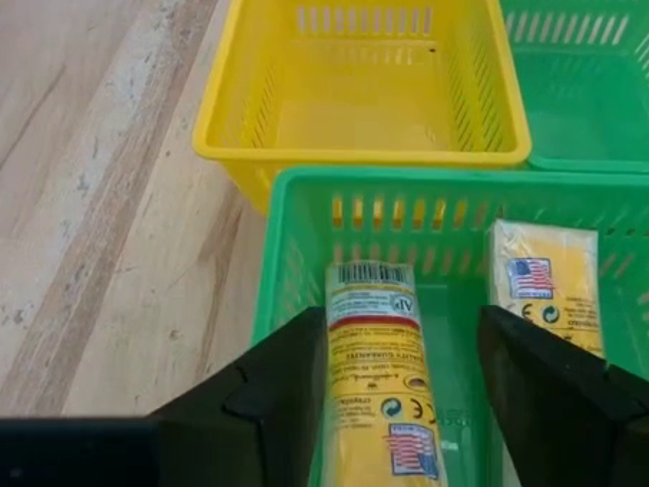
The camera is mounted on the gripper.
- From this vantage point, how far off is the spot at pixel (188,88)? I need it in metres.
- Roughly 0.258m
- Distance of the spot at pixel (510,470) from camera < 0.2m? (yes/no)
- Yes
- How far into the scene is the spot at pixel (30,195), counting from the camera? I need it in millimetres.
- Roughly 222mm
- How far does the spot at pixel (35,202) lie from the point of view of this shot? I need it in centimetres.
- Roughly 21.9cm
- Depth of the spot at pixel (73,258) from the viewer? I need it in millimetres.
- Roughly 203mm
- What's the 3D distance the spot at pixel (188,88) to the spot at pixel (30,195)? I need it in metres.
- Roughly 0.095m
